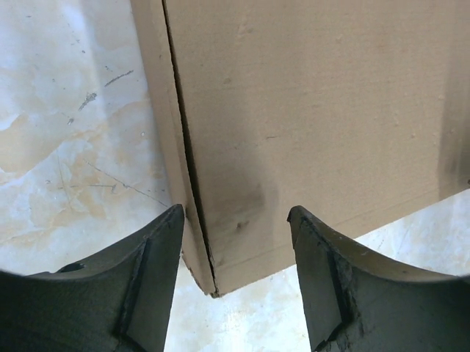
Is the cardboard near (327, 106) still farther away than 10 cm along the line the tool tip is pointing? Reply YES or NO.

NO

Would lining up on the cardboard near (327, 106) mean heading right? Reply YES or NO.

YES

